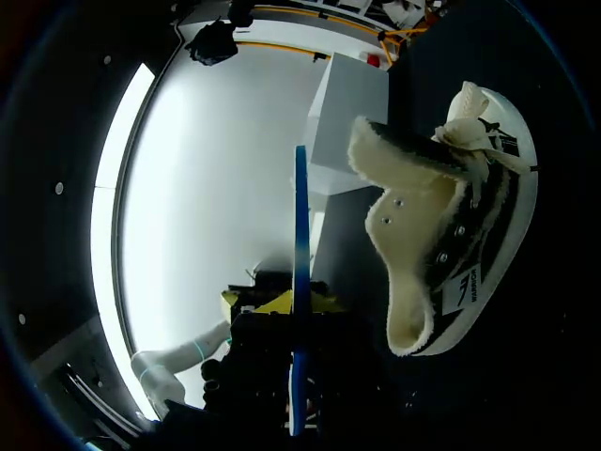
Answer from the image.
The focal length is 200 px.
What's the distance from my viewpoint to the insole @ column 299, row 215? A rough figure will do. Roughly 5 inches from the viewpoint.
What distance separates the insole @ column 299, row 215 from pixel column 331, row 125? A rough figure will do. 11 inches or so.
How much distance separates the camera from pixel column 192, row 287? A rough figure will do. Close to 60 inches.
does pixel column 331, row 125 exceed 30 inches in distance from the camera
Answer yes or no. no
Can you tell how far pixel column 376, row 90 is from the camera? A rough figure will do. The camera is 13 inches from pixel column 376, row 90.
